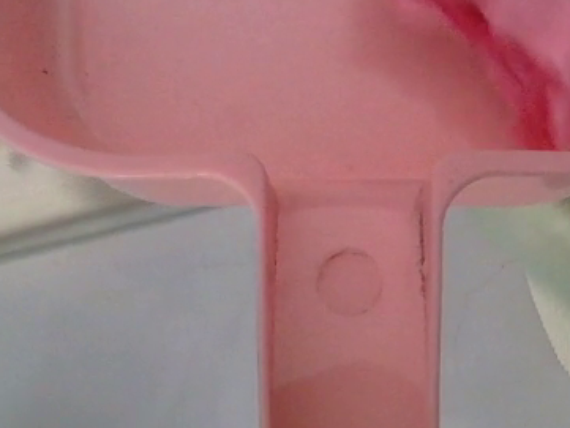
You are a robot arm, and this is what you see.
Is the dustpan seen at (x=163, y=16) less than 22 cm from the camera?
yes
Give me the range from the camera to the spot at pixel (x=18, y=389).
Looks like 60 cm.
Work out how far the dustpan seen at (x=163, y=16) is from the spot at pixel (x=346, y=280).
roughly 8 cm
